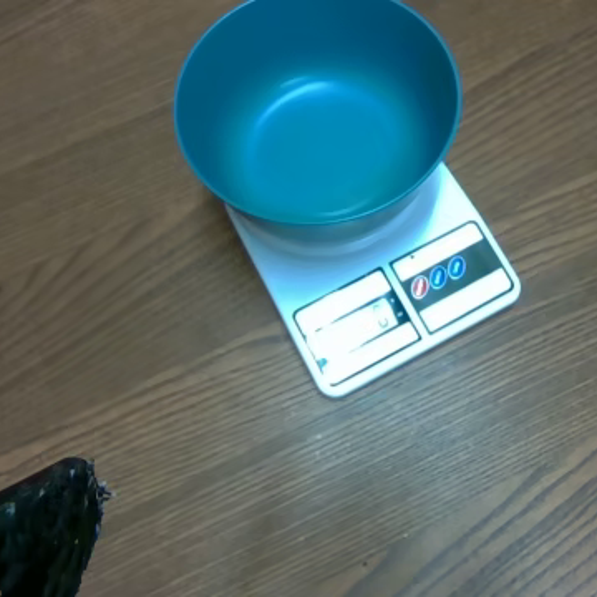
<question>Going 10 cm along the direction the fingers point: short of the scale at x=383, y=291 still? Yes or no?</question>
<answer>Yes.</answer>
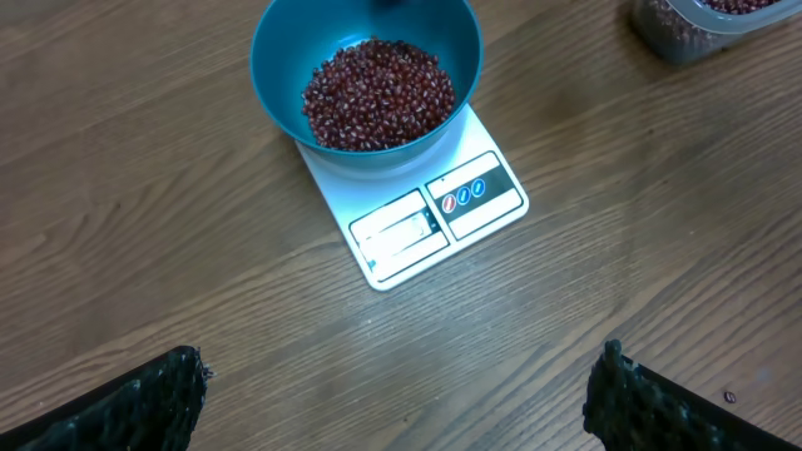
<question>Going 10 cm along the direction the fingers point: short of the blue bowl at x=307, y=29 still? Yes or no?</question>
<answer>Yes.</answer>
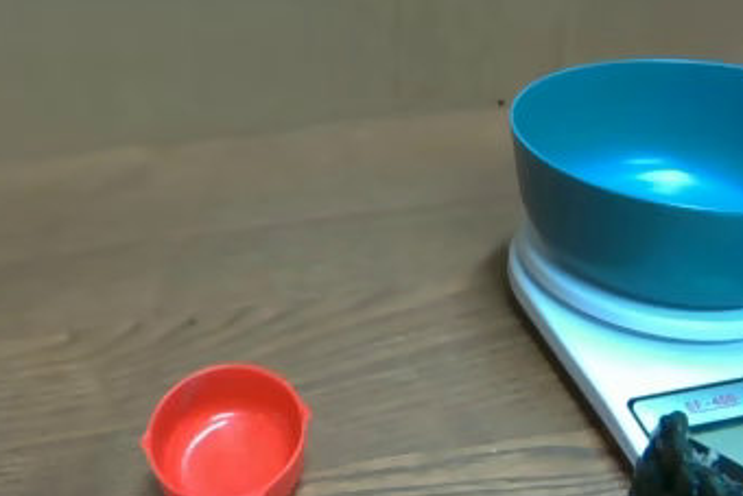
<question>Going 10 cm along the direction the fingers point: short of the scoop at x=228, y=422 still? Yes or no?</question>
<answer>Yes.</answer>
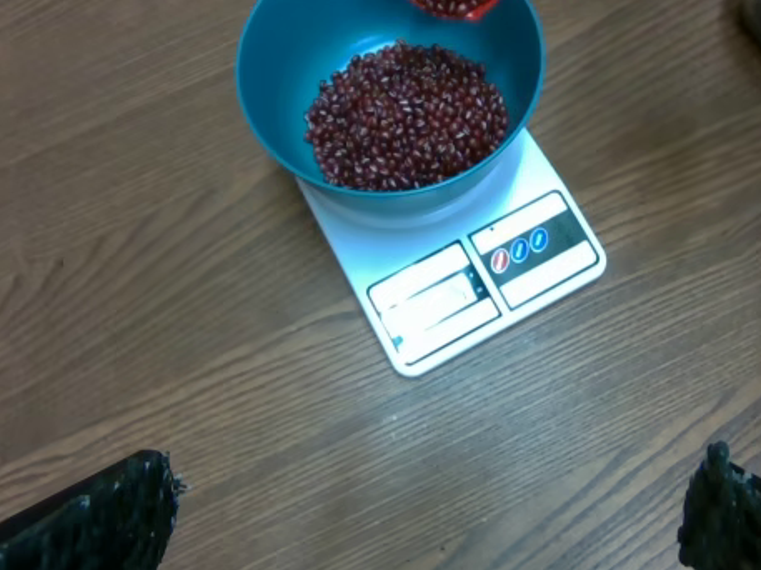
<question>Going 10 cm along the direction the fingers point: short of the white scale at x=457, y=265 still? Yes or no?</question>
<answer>Yes.</answer>
